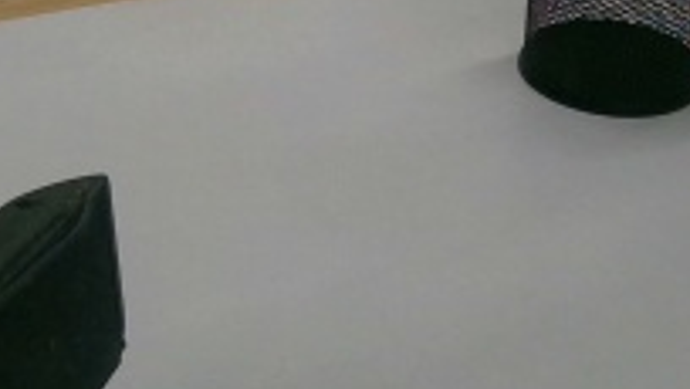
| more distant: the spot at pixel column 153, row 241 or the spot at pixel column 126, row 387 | the spot at pixel column 153, row 241 |
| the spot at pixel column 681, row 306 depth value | 22.0 cm |
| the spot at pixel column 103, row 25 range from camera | 38.7 cm |
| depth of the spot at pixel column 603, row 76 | 29.8 cm |
